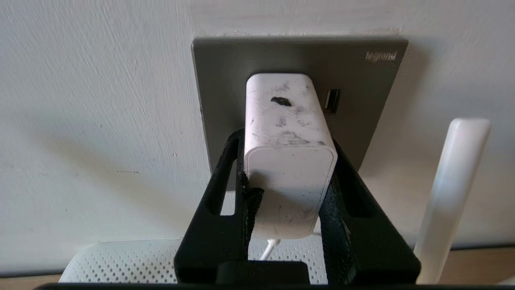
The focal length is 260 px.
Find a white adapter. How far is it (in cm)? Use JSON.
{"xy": [290, 151], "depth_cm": 8.5}
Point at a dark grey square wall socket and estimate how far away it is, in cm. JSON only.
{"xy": [349, 65], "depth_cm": 11.3}
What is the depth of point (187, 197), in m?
0.17
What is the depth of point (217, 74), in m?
0.11
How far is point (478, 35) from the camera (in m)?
0.12
